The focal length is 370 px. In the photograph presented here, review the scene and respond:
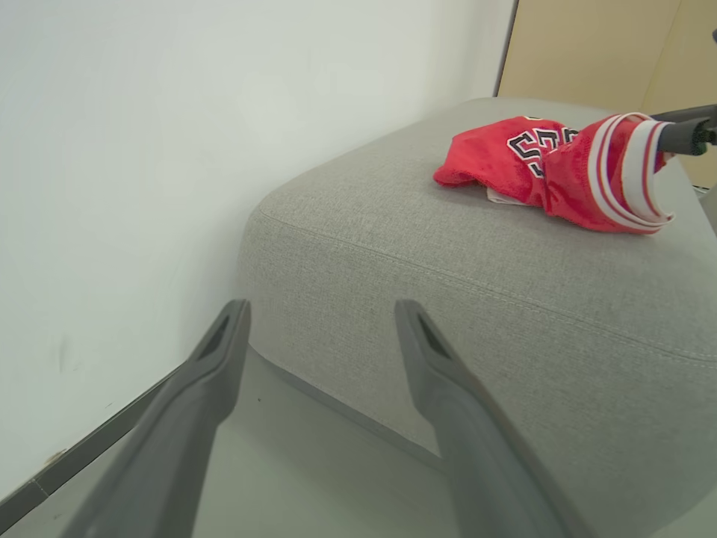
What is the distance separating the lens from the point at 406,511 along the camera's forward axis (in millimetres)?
469

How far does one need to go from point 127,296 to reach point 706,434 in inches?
23.12

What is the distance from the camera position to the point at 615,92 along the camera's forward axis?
1266mm

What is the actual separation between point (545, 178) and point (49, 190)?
0.485 metres

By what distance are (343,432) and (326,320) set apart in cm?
24.0

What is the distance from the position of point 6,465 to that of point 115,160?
381mm

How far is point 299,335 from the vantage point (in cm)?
43.8

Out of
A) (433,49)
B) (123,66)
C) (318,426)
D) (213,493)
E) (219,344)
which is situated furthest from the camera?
(433,49)

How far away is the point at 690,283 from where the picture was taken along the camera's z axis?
1.017ft

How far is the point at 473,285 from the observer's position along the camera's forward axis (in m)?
0.330

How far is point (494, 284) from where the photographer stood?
1.068 ft

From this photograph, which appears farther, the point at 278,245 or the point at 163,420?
the point at 278,245

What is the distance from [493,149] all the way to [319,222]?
0.650 ft

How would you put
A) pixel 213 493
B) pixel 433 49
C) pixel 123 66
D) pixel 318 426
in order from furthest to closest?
pixel 433 49 > pixel 318 426 > pixel 213 493 > pixel 123 66

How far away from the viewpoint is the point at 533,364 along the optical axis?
310mm

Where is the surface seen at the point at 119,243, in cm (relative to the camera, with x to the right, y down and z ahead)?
(-28.7, -3.1, 41.6)

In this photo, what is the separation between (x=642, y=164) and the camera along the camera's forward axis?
11.52 inches

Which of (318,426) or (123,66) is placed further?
(318,426)

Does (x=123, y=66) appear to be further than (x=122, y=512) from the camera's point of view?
Yes

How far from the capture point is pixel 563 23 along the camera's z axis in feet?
4.107

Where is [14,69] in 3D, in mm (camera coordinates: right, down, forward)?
(-294, -172, 274)

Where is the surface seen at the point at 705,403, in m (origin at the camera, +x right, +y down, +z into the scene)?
(0.249, 0.096, 0.270)

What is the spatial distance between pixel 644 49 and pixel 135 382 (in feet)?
5.448
